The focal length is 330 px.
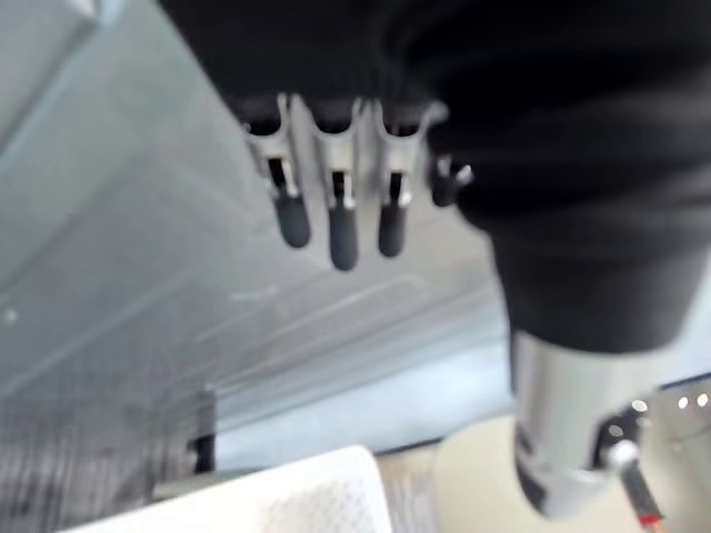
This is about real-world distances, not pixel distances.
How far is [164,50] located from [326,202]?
0.238ft

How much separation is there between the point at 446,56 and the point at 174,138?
0.125 meters

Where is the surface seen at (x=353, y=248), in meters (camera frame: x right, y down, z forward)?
(-0.005, -0.012, 0.150)

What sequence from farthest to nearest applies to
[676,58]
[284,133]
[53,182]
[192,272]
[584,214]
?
[192,272], [53,182], [284,133], [584,214], [676,58]

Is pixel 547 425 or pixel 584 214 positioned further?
pixel 547 425

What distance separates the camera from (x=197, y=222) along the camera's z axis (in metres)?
0.180

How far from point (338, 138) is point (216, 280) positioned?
0.515ft

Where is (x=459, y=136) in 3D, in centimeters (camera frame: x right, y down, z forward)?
(1.8, -2.7, 6.4)

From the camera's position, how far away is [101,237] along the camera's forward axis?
174mm

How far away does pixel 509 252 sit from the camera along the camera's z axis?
0.082 m

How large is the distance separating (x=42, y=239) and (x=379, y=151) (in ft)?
0.580

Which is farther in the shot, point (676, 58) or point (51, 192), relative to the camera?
point (51, 192)

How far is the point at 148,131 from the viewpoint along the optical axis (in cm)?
13.4

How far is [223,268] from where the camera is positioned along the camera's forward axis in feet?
0.707

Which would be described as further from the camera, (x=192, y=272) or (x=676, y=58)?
(x=192, y=272)

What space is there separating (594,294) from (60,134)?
0.609 ft

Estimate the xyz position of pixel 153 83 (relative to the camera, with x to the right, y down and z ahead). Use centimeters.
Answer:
(-7.6, -6.9, 12.0)

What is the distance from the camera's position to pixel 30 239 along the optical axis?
167mm

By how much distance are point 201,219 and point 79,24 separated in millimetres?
90

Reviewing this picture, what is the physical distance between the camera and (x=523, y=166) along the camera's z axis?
0.062m

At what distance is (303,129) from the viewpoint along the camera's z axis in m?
0.109

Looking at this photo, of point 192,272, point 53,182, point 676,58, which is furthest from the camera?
point 192,272

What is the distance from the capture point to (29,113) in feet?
0.394
